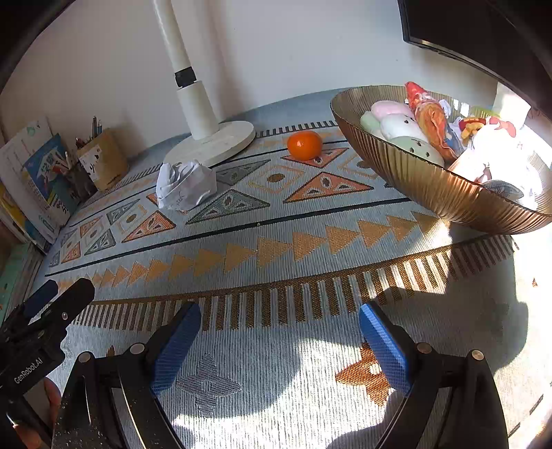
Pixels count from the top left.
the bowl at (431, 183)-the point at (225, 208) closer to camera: The bowl at (431, 183)
